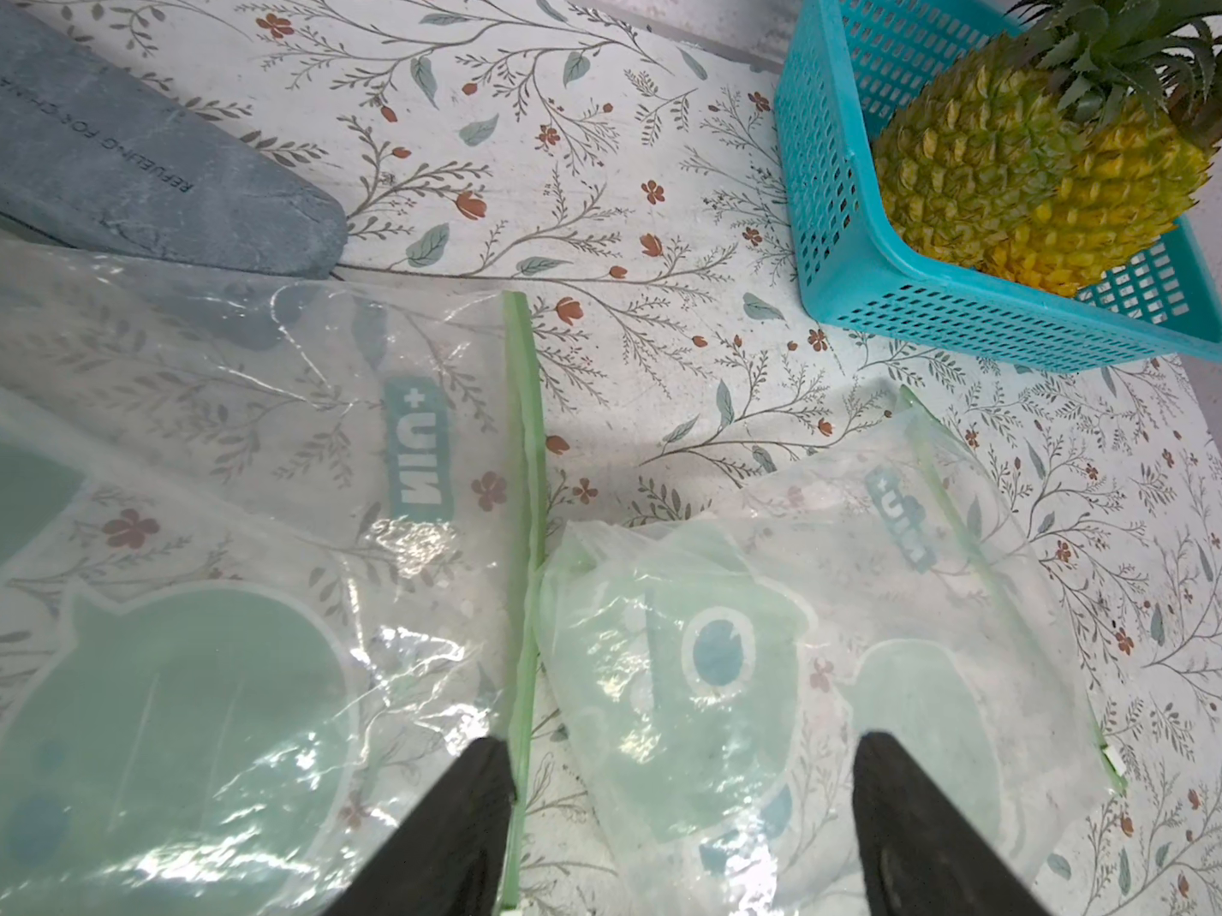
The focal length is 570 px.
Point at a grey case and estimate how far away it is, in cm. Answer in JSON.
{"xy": [92, 153], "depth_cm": 21.6}
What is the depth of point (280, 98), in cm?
28.6
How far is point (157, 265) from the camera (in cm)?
21.1
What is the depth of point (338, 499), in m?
0.24
